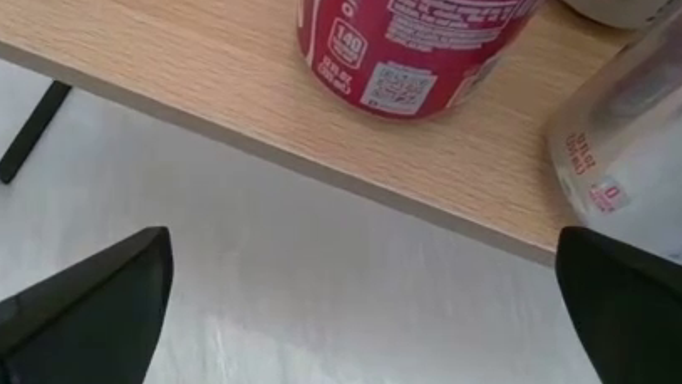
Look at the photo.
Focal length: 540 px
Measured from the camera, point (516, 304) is 32.5 cm away.
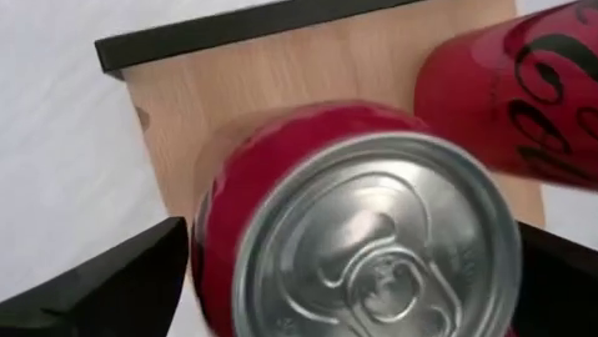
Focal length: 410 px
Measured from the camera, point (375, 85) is 19.5 cm away.
